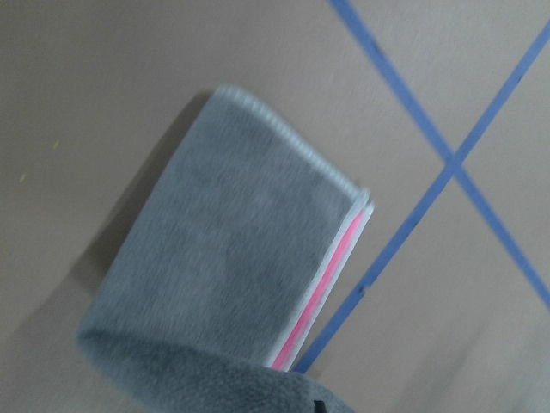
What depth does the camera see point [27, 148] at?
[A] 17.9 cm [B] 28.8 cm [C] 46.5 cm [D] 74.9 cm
A
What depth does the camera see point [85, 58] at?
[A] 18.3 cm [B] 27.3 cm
A
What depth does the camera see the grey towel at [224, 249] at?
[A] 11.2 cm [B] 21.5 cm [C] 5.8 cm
B
